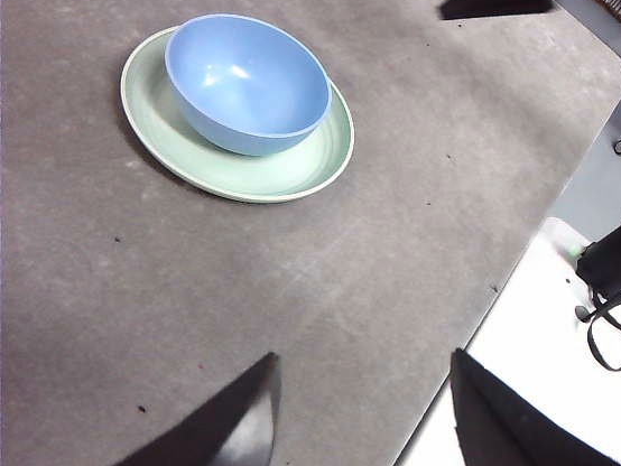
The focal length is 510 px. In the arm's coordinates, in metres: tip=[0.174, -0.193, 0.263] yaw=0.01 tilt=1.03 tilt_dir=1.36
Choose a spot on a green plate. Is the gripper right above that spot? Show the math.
Green plate: at (299, 170)
Going straight down, the gripper lands: below the image
Offset right in the image ≈ 0.014 m
Offset up in the image ≈ 0.279 m
Image right, in the arm's axes = (cos(yaw), sin(yaw)) = (cos(0.01), sin(0.01)) = (1.000, 0.010)
Image up, in the arm's axes = (-sin(yaw), cos(yaw)) = (-0.010, 1.000)
Move = offset right * image right + offset up * image up = 0.014 * (1.000, 0.010) + 0.279 * (-0.010, 1.000) = (0.011, 0.279) m
New position = tip + move = (0.174, -0.193) + (0.011, 0.279) = (0.185, 0.086) m
Distance to move = sqrt(0.011^2 + 0.279^2) = 0.279 m
Lined up (within 0.02 m)? 0.279 >= 0.02, so no
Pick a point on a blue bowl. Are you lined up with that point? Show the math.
Blue bowl: at (252, 89)
Going straight down, the gripper lands: below the image
Offset right in the image ≈ -0.040 m
Offset up in the image ≈ 0.355 m
Image right, in the arm's axes = (cos(yaw), sin(yaw)) = (cos(0.01), sin(0.01)) = (1.000, 0.010)
Image up, in the arm's axes = (-sin(yaw), cos(yaw)) = (-0.010, 1.000)
Move = offset right * image right + offset up * image up = -0.040 * (1.000, 0.010) + 0.355 * (-0.010, 1.000) = (-0.044, 0.355) m
New position = tip + move = (0.174, -0.193) + (-0.044, 0.355) = (0.130, 0.162) m
Distance to move = sqrt((-0.044)^2 + 0.355^2) = 0.358 m
Lined up (within 0.02 m)? 0.358 >= 0.02, so no
